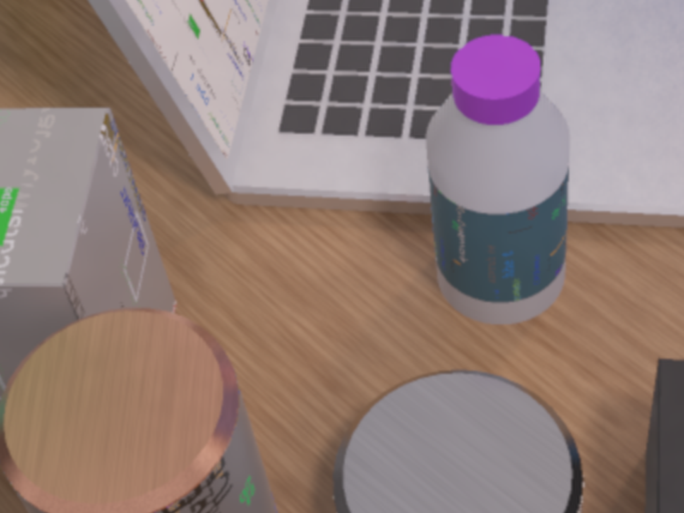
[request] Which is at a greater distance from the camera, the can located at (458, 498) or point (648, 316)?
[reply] point (648, 316)
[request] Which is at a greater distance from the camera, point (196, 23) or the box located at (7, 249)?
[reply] point (196, 23)
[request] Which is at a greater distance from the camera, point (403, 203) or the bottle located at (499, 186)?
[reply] point (403, 203)
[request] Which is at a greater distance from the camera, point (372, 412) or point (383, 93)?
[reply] point (383, 93)
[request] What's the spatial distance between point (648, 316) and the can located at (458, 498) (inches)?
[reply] 4.9
